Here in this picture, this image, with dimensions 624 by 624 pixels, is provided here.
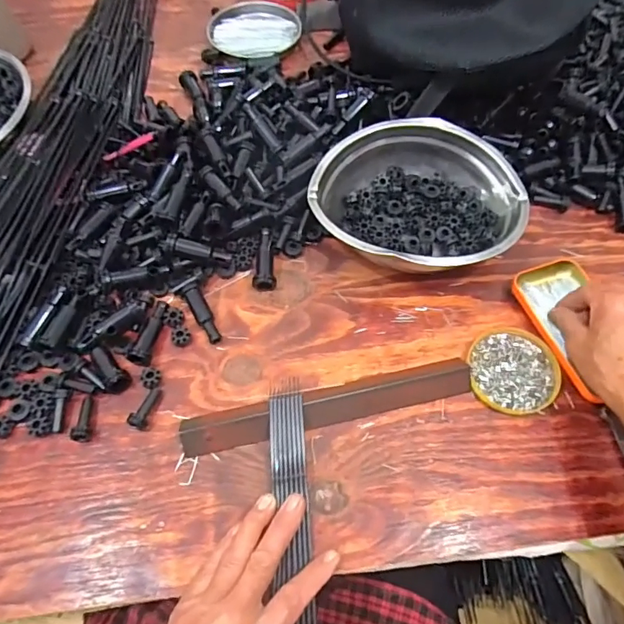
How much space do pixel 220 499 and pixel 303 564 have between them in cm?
8.6

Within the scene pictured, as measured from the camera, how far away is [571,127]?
22.06 inches

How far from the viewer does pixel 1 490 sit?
406 millimetres

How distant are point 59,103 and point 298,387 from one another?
426mm

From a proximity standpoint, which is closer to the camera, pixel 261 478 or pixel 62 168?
pixel 261 478

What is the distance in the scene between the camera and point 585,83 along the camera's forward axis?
578 millimetres

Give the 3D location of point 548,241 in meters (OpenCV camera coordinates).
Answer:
(0.264, -0.079, 0.532)

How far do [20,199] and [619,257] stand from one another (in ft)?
2.116

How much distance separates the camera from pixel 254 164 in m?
0.547

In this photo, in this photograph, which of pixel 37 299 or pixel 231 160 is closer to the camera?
pixel 37 299

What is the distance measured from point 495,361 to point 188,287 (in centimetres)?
31.1

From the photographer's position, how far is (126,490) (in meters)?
0.403

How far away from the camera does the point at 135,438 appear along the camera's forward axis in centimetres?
42.8

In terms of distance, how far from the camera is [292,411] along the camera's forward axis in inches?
16.36

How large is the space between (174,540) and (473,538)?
245 millimetres

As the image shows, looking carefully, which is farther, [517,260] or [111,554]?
[517,260]

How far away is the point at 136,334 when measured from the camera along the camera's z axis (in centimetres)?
47.6

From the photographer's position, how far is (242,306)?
49.0 cm

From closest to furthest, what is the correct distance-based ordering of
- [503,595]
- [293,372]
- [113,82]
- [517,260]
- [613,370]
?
[613,370], [293,372], [517,260], [113,82], [503,595]

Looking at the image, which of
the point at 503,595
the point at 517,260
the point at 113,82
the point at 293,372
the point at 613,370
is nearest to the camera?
the point at 613,370

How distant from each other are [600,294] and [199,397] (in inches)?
14.46

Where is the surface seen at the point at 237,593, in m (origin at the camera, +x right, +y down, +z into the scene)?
(-0.055, 0.205, 0.348)

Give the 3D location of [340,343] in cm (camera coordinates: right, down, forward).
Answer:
(2.8, 3.1, 47.3)
